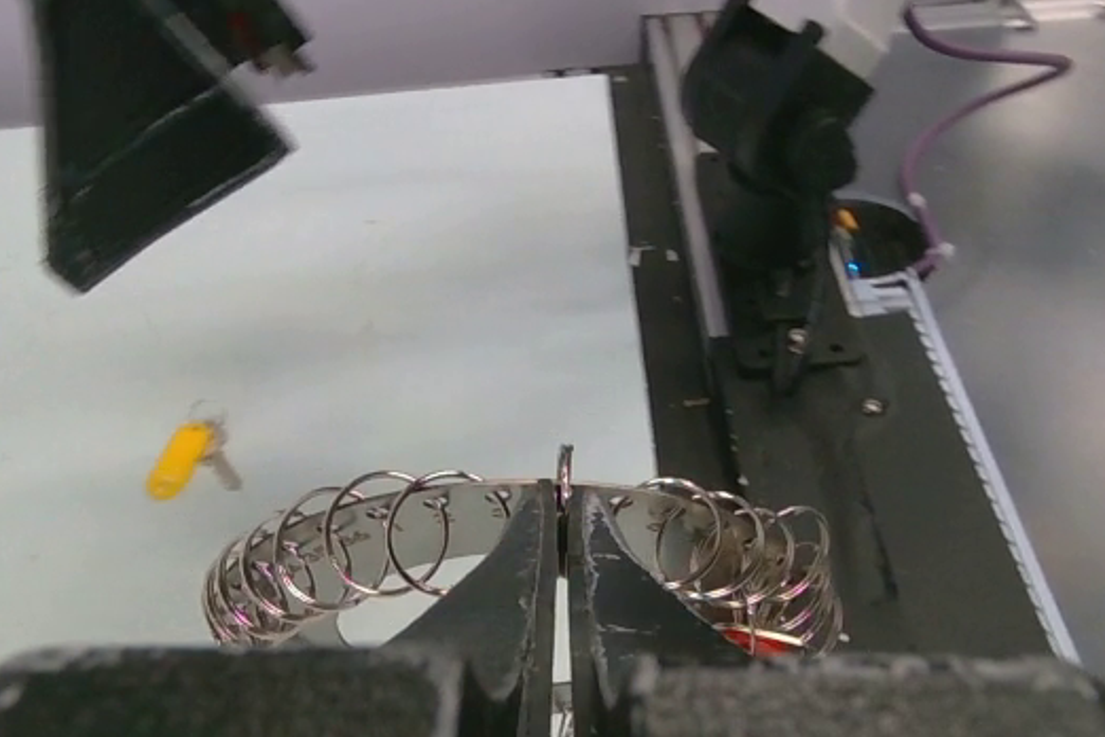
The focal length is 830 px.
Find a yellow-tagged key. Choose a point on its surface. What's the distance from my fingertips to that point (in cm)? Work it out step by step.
Where the fingertips would meet: pixel (562, 507), depth ≈ 14.9 cm
Yellow-tagged key: pixel (191, 445), depth ≈ 45.2 cm
Forward = object depth − fingertip depth = 45.2 − 14.9 = 30.3 cm
Right of the fingertips ≈ -20.7 cm
Down from the fingertips ≈ 0.3 cm
Total distance = √(forward² + right² + down²) = √(30.3² + (-20.7)² + 0.3²) = 36.7 cm
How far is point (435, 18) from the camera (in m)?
0.703
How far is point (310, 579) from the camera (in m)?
0.185
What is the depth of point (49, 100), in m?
0.210
